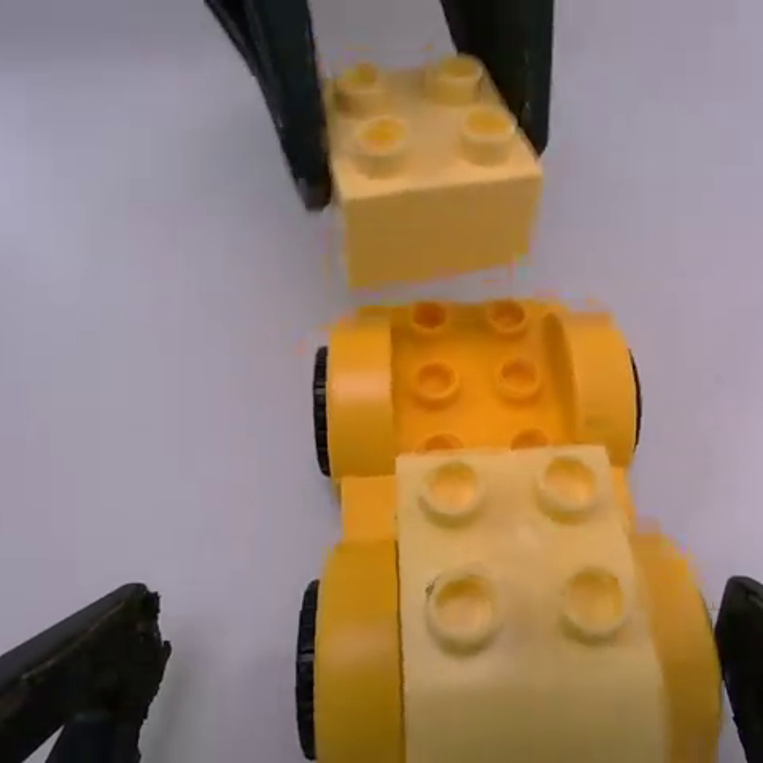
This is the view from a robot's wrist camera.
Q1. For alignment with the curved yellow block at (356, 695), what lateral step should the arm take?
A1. left: 10 millimetres

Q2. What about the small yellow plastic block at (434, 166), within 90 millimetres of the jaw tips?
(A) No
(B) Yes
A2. B

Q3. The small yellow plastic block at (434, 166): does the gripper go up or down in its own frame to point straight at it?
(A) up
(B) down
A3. A

